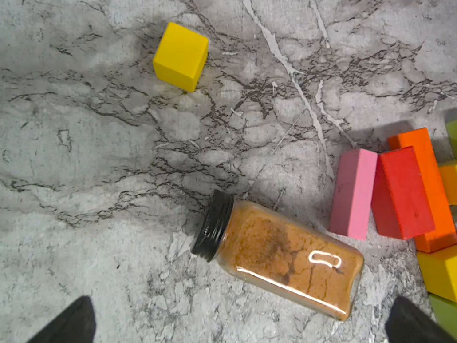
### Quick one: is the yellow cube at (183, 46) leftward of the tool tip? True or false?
True.

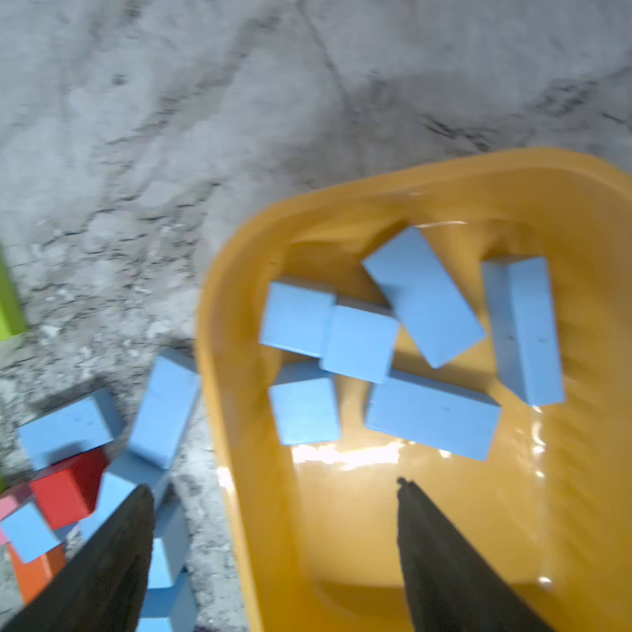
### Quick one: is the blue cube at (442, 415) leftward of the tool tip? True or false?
False.

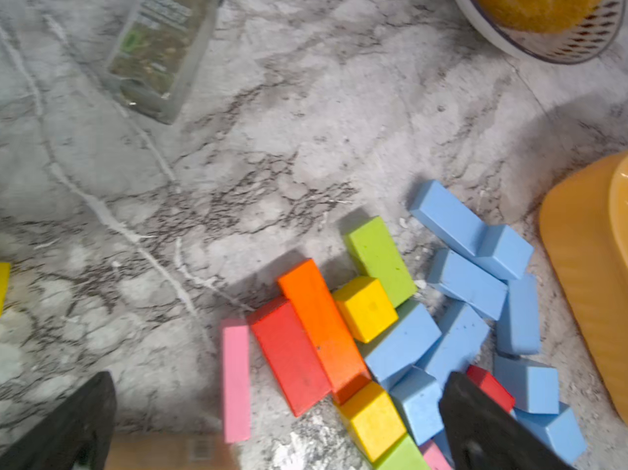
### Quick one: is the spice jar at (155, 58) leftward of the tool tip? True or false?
True.

